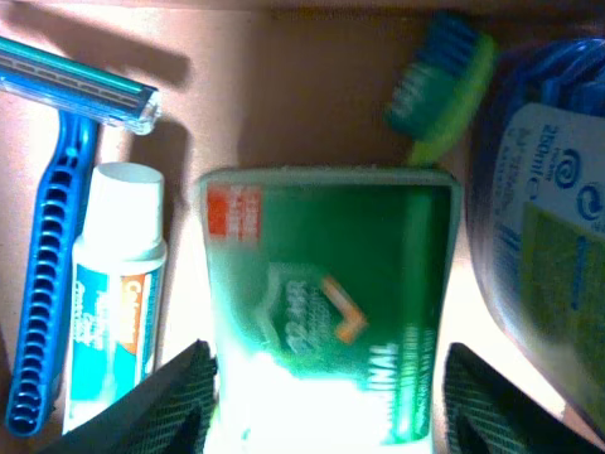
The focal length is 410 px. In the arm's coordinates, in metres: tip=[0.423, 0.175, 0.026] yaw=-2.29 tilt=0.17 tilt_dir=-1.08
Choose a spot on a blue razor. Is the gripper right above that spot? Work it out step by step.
Blue razor: pixel (95, 96)
Going straight down, the gripper lands at: (327, 375)
Offset right in the image: about -0.050 m
Offset up in the image: about 0.062 m
Image right, in the arm's axes = (cos(yaw), sin(yaw)) = (cos(-2.29), sin(-2.29)) = (-0.659, -0.752)
Image up, in the arm's axes = (-sin(yaw), cos(yaw)) = (0.752, -0.659)
Move = offset right * image right + offset up * image up = -0.050 * (-0.659, -0.752) + 0.062 * (0.752, -0.659) = (0.080, -0.003) m
New position = tip + move = (0.423, 0.175) + (0.080, -0.003) = (0.503, 0.172) m
Length of the move = sqrt(0.080^2 + (-0.003)^2) = 0.080 m
Lined up (within 0.02 m)? 0.080 >= 0.02, so no
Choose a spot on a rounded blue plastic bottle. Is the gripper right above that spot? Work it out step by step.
Rounded blue plastic bottle: pixel (601, 207)
Going straight down, the gripper lands at: (327, 375)
Offset right in the image: about 0.043 m
Offset up in the image: about 0.045 m
Image right, in the arm's axes = (cos(yaw), sin(yaw)) = (cos(-2.29), sin(-2.29)) = (-0.659, -0.752)
Image up, in the arm's axes = (-sin(yaw), cos(yaw)) = (0.752, -0.659)
Move = offset right * image right + offset up * image up = 0.043 * (-0.659, -0.752) + 0.045 * (0.752, -0.659) = (0.006, -0.062) m
New position = tip + move = (0.423, 0.175) + (0.006, -0.062) = (0.429, 0.113) m
Length of the move = sqrt(0.006^2 + (-0.062)^2) = 0.062 m
Lined up (within 0.02 m)? 0.062 >= 0.02, so no
